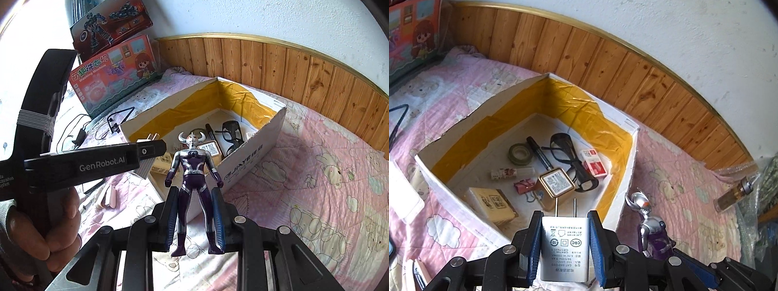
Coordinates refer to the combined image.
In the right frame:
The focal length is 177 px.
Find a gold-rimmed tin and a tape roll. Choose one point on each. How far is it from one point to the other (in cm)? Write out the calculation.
Gold-rimmed tin: at (556, 182), depth ≈ 26.8 cm
Tape roll: at (520, 153), depth ≈ 33.5 cm
Gap in the image plane ≈ 9.0 cm
Depth gap = 33.5 - 26.8 = 6.7 cm
Distance = √(gap in the image plane² + depth gap²) = √(9.0² + 6.7²) = 11.2 cm
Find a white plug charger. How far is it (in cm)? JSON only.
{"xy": [565, 249], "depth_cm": 9.6}
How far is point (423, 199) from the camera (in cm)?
21.7
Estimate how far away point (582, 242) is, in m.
0.098
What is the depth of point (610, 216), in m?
0.208
